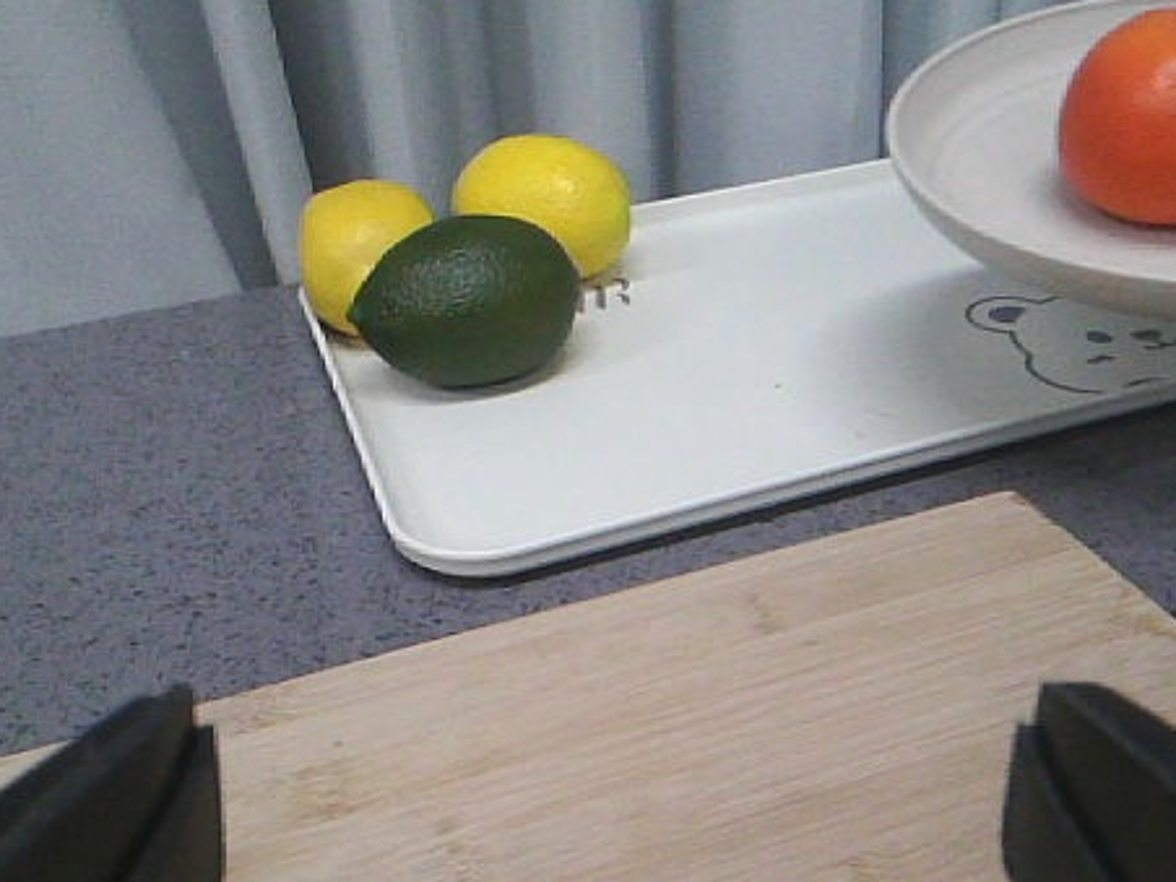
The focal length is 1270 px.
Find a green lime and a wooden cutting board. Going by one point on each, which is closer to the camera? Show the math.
Green lime: pixel (467, 303), depth ≈ 46.0 cm
Wooden cutting board: pixel (628, 870), depth ≈ 27.4 cm
Comparison: 27.4 < 46.0
Answer: wooden cutting board
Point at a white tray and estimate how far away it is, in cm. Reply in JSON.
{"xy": [792, 342], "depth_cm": 51.8}
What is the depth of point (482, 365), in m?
0.473
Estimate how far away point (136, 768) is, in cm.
9.2
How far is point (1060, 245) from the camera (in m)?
0.393
